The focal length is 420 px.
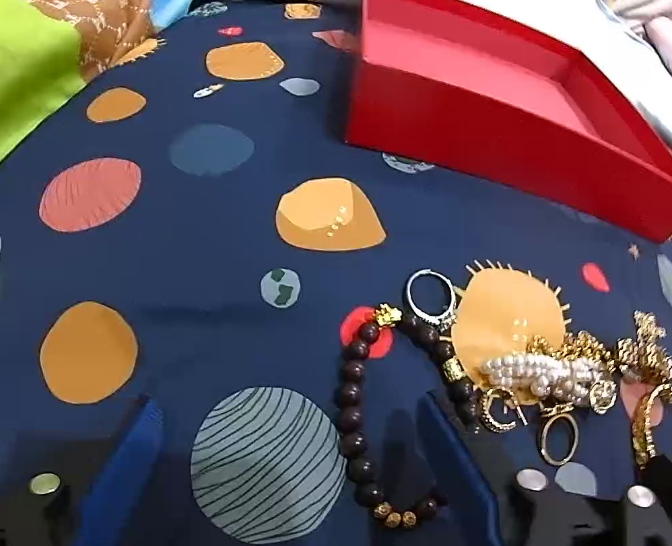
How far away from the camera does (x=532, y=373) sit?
0.13 meters

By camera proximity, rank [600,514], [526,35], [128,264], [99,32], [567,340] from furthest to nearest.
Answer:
[526,35] → [99,32] → [567,340] → [128,264] → [600,514]

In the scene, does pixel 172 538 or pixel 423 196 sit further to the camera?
pixel 423 196

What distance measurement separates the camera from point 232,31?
0.941 ft

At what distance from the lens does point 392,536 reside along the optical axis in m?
0.10

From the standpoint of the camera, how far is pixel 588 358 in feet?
0.52

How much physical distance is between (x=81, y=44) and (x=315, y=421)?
0.27 m

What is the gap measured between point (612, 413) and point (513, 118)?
0.14 m

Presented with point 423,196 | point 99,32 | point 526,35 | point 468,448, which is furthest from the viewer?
point 526,35

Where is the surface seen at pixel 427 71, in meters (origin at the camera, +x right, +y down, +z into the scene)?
(0.075, -0.157, 0.293)

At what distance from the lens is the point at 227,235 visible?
157mm

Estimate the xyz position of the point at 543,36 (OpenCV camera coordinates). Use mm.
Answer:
(219, -240, 334)

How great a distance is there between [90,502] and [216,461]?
0.05 m

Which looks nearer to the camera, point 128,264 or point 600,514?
point 600,514

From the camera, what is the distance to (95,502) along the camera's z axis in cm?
6.1

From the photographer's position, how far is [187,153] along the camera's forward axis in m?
0.18

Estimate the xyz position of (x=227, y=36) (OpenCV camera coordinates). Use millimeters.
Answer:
(-80, -187, 279)

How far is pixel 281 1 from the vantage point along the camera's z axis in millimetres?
350

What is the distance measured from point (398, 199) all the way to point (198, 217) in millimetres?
90

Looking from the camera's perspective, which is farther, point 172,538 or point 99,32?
point 99,32

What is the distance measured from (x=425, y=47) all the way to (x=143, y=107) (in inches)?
9.87

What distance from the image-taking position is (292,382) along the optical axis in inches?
5.00

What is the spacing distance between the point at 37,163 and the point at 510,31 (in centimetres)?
41.6
